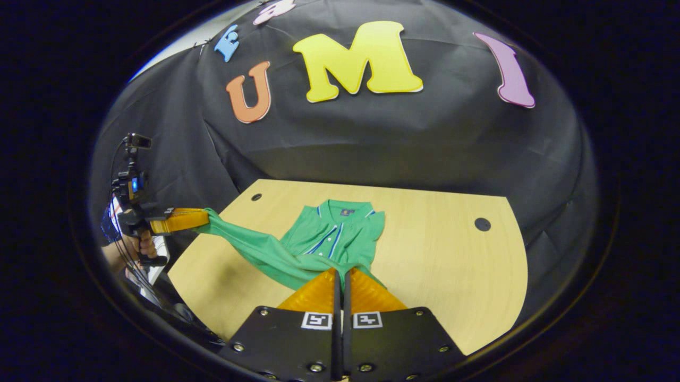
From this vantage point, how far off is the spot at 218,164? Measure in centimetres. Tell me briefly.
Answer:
Around 78.0 centimetres.
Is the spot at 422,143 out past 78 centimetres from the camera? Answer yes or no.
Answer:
No.
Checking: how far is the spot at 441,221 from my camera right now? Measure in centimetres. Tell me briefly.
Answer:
40.0 centimetres.
